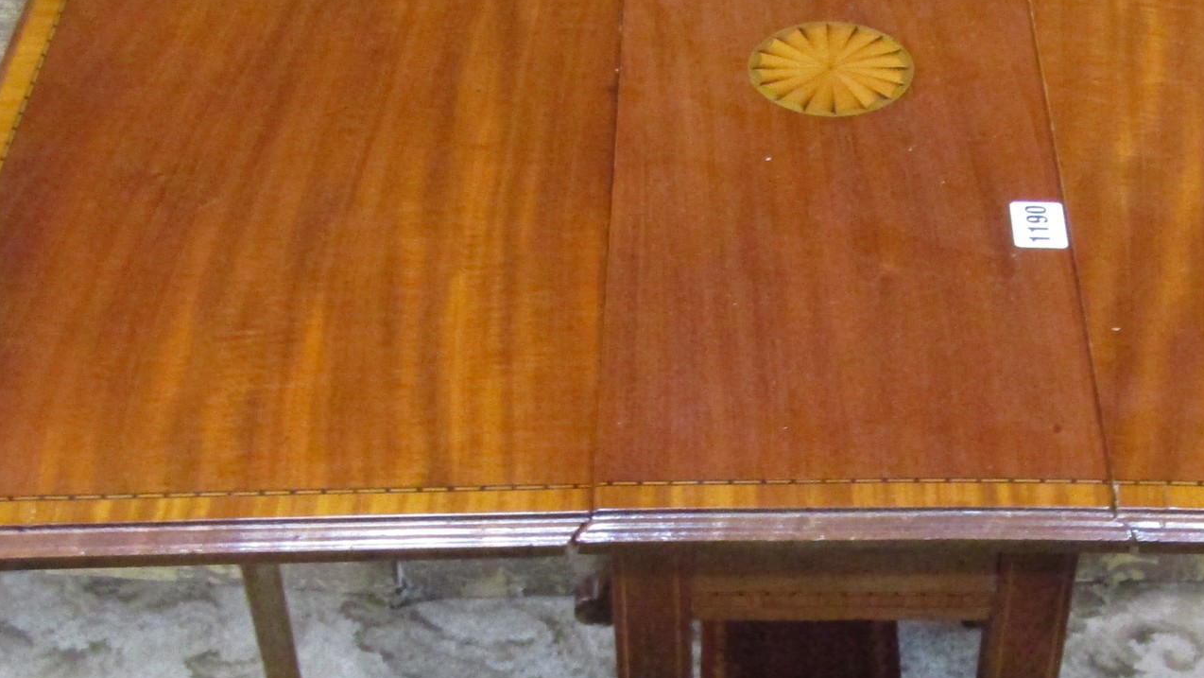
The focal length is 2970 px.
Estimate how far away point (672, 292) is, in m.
1.181
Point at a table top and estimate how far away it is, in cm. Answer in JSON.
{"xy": [824, 192], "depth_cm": 122.8}
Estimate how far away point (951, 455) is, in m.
1.123
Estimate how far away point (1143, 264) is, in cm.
119.8
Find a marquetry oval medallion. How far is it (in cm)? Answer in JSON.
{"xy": [831, 69], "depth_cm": 129.3}
